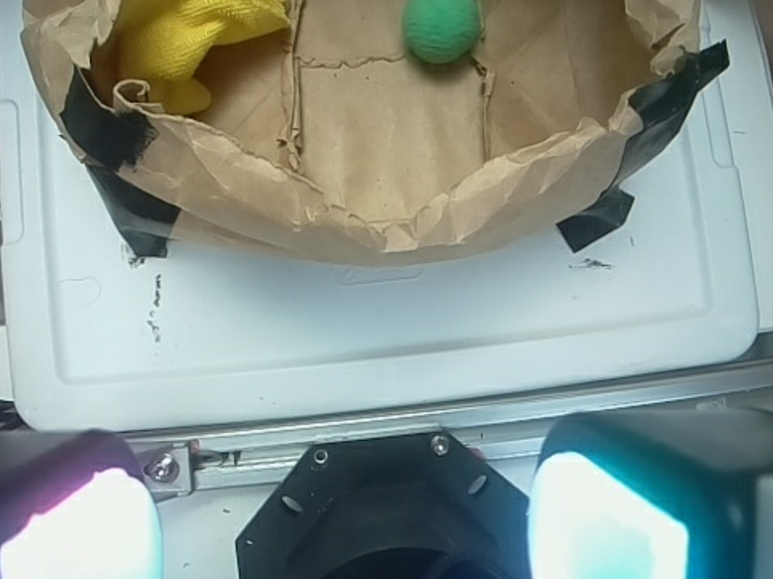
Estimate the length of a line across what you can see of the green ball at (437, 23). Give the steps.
Physical span ≈ 4.4 cm
Endpoints: (401, 23), (481, 23)
Span in pixels = 481 − 401 = 80 px
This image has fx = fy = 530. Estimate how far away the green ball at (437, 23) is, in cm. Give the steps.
Distance from the camera = focal length × physical span / span in pixels = 530 × 4.4 / 80 = 29.1 cm
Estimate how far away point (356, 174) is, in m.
0.296
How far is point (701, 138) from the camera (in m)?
0.297
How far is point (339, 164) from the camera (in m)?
0.297
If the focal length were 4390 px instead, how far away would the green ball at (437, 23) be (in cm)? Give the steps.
Distance from the camera = focal length × physical span / span in pixels = 4390 × 4.4 / 80 = 241.4 cm
